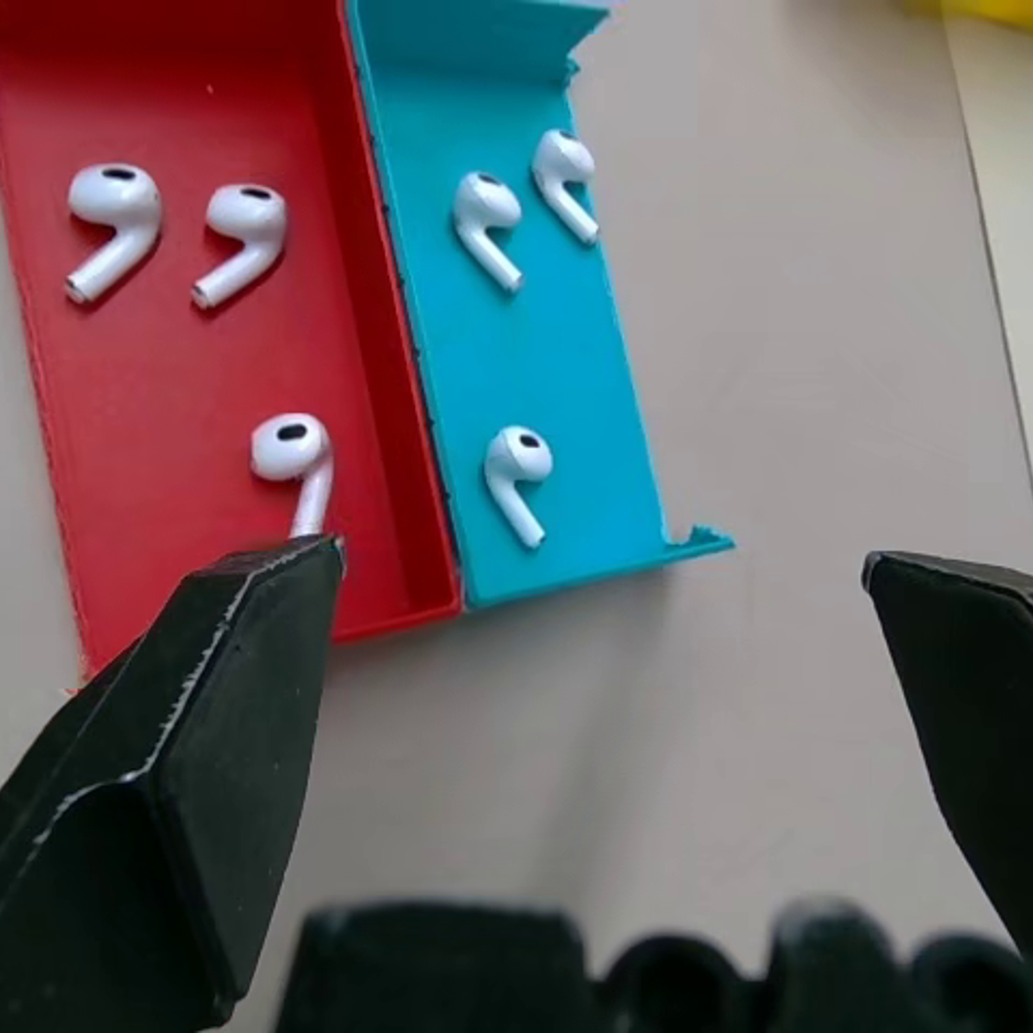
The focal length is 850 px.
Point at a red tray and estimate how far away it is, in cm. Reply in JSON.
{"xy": [199, 91], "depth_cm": 19.9}
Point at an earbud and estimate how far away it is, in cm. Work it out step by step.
Position in the image: (112, 194)
Edge pixels: (111, 286), (117, 164)
Size in pixels = √((117 − 111)² + (286 − 164)²) = 122 px
Actual size ≈ 2.6 cm
Depth = focal length × actual size ÷ size in pixels = 850 × 2.6 ÷ 122 = 18.1 cm
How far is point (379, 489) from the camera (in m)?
0.203
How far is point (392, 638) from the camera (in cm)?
20.1
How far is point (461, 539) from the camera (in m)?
0.181
